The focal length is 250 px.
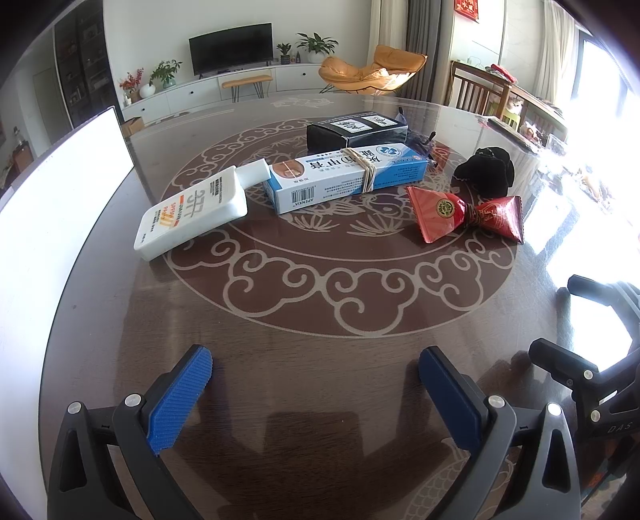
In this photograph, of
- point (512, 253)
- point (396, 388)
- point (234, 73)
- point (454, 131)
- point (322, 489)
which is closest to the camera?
point (322, 489)

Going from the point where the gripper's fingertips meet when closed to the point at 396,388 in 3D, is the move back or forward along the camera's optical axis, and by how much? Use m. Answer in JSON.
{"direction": "back", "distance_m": 0.026}

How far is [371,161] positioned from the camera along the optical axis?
7.13 inches

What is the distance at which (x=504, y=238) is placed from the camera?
166 mm

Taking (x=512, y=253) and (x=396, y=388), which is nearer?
(x=396, y=388)

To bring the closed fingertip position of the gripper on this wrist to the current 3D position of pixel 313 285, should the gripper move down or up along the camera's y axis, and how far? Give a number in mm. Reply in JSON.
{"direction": "up", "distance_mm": 31}

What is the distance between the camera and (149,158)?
26.3 cm

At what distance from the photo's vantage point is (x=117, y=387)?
0.097 meters

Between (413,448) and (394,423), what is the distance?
1.6cm

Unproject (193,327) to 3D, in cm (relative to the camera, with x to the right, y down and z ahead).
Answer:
(-6.6, 2.7, 12.2)

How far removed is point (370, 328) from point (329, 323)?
2.2 cm

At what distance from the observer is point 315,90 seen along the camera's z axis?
82.04 inches

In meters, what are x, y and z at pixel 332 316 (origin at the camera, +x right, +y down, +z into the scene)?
(0.010, 0.020, 0.127)

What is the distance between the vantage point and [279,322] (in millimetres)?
125

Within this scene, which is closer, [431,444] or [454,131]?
[431,444]

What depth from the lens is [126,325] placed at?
12.1 cm

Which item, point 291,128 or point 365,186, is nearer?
point 365,186

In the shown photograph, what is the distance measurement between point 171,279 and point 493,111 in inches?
99.22

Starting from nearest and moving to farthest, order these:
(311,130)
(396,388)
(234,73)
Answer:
(396,388) < (311,130) < (234,73)

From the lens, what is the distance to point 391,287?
13.7 centimetres

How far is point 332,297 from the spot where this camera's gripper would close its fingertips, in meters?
0.027

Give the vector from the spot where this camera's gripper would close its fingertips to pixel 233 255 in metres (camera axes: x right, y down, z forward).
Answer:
(-0.051, -0.049, 0.021)

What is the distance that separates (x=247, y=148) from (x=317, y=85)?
2.627 meters

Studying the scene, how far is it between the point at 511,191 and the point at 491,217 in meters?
0.141

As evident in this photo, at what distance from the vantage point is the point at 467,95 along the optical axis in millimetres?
1396

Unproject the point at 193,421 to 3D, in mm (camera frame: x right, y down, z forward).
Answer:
(-57, 68, 93)

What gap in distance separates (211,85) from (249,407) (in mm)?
2838
